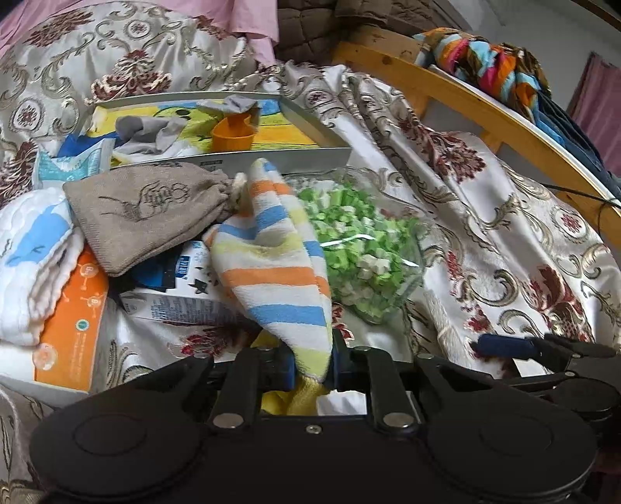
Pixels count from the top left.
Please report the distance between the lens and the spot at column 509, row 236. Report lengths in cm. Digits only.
32.8
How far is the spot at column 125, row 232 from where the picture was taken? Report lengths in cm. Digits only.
12.7
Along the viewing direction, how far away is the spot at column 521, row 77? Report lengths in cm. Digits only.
37.0
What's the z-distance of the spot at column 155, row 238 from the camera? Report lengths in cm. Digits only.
13.8
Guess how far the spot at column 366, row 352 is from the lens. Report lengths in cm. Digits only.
10.5
